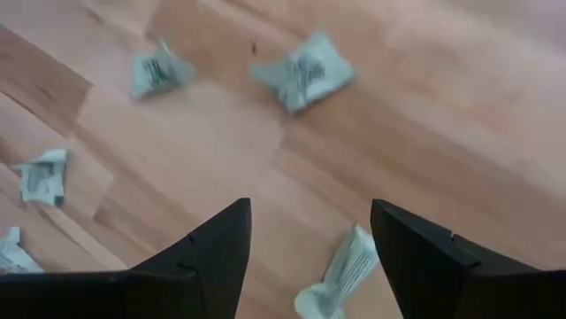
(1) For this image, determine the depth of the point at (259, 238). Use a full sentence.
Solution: As far as I can tell, the point at (259, 238) is 6.6 inches from the camera.
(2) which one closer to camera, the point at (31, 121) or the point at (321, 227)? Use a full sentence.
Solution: Measured from the camera, the closer of the point at (31, 121) and the point at (321, 227) is the point at (321, 227).
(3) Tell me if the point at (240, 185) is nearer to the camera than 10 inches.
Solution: Yes
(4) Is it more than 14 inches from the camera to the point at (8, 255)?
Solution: No
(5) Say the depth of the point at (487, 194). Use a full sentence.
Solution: The distance between the lens and the point at (487, 194) is 5.4 inches.
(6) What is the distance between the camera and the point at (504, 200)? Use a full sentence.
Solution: The point at (504, 200) is at a depth of 5.3 inches.
